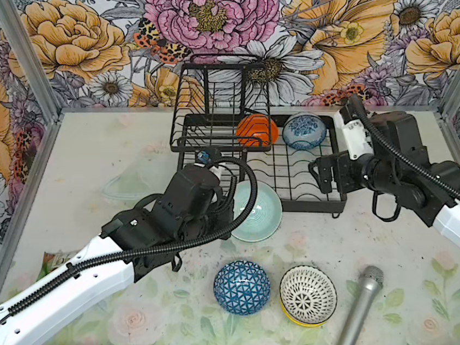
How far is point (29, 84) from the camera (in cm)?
115.0
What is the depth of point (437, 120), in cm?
124.2
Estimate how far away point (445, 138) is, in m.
1.198
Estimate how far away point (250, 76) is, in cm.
118.7
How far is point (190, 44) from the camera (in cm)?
110.8
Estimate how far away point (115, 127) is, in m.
1.210
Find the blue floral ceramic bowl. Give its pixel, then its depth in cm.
(305, 131), 115.4 cm
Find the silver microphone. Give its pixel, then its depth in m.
(371, 278), 0.863 m
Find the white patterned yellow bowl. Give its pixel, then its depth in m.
(308, 295), 0.851 m
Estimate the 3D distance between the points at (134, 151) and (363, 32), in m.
0.694
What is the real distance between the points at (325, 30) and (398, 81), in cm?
29.7
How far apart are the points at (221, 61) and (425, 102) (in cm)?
65.0
